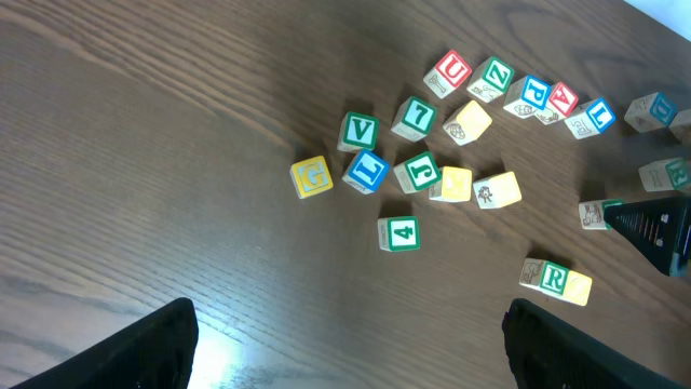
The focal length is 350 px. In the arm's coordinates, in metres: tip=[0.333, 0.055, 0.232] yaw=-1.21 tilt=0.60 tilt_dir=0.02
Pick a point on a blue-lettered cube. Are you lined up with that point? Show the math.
Blue-lettered cube: at (368, 169)
Going straight down, the gripper lands at: (288, 257)
Offset right in the image: about 0.068 m
Offset up in the image: about 0.081 m
Image right, in the arm's axes = (cos(yaw), sin(yaw)) = (cos(-1.21), sin(-1.21)) = (0.353, -0.936)
Image up, in the arm's axes = (-sin(yaw), cos(yaw)) = (0.936, 0.353)
Move = offset right * image right + offset up * image up = 0.068 * (0.353, -0.936) + 0.081 * (0.936, 0.353) = (0.100, -0.035) m
Target = tip + move = (0.333, 0.055) + (0.100, -0.035) = (0.433, 0.020) m
Length of the move = sqrt(0.100^2 + (-0.035)^2) = 0.106 m
Lined up (within 0.02 m)? 0.106 >= 0.02, so no
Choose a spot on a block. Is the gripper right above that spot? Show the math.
Block: at (451, 70)
Going straight down, the gripper lands at: (288, 257)
Offset right in the image: about 0.152 m
Offset up in the image: about 0.183 m
Image right, in the arm's axes = (cos(yaw), sin(yaw)) = (cos(-1.21), sin(-1.21)) = (0.353, -0.936)
Image up, in the arm's axes = (-sin(yaw), cos(yaw)) = (0.936, 0.353)
Move = offset right * image right + offset up * image up = 0.152 * (0.353, -0.936) + 0.183 * (0.936, 0.353) = (0.225, -0.078) m
Target = tip + move = (0.333, 0.055) + (0.225, -0.078) = (0.558, -0.023) m
Length of the move = sqrt(0.225^2 + (-0.078)^2) = 0.238 m
Lined up (within 0.02 m)? 0.238 >= 0.02, so no
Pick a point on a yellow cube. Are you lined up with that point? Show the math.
Yellow cube: at (449, 190)
Going straight down, the gripper lands at: (288, 257)
Offset right in the image: about 0.148 m
Offset up in the image: about 0.064 m
Image right, in the arm's axes = (cos(yaw), sin(yaw)) = (cos(-1.21), sin(-1.21)) = (0.353, -0.936)
Image up, in the arm's axes = (-sin(yaw), cos(yaw)) = (0.936, 0.353)
Move = offset right * image right + offset up * image up = 0.148 * (0.353, -0.936) + 0.064 * (0.936, 0.353) = (0.112, -0.116) m
Target = tip + move = (0.333, 0.055) + (0.112, -0.116) = (0.445, -0.061) m
Length of the move = sqrt(0.112^2 + (-0.116)^2) = 0.161 m
Lined up (within 0.02 m)? 0.161 >= 0.02, so no
